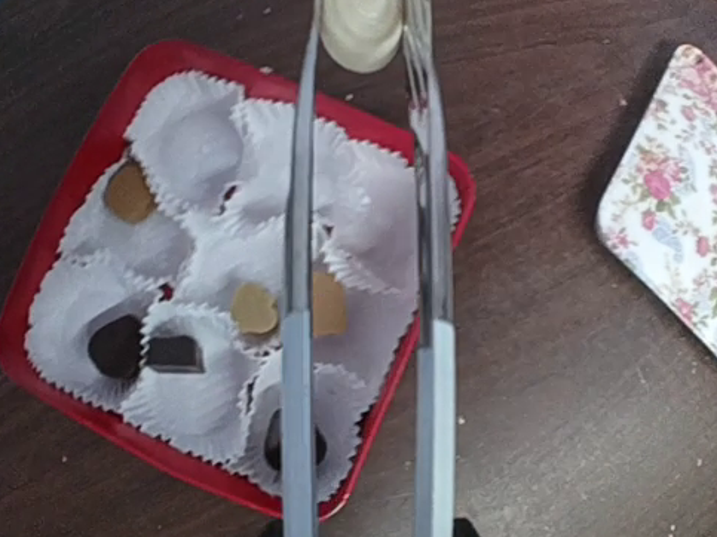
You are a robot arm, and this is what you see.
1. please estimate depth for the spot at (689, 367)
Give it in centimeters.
I'd say 29.3 centimeters.
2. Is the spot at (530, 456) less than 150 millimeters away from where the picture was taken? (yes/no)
No
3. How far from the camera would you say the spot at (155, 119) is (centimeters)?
Approximately 25.7 centimeters.
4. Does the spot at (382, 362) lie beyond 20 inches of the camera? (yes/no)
No
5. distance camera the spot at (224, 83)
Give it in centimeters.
Looks like 25.1 centimeters.
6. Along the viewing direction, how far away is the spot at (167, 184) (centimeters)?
It's roughly 24.5 centimeters from the lens.
